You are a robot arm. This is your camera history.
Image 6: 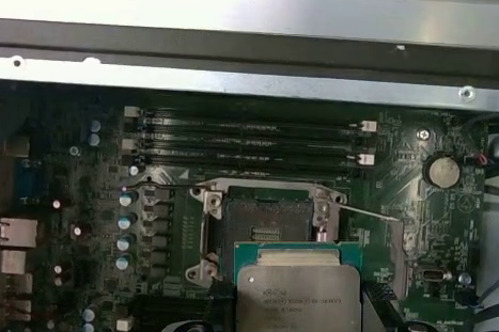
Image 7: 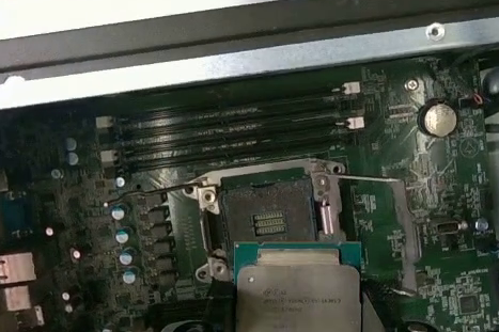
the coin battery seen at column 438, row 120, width About 2.4 centimeters
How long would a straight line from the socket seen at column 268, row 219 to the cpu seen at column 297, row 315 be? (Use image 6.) About 13.4 centimeters
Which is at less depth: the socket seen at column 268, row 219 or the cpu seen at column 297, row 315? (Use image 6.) The cpu
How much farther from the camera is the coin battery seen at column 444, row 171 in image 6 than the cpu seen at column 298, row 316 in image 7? 13.0 centimeters
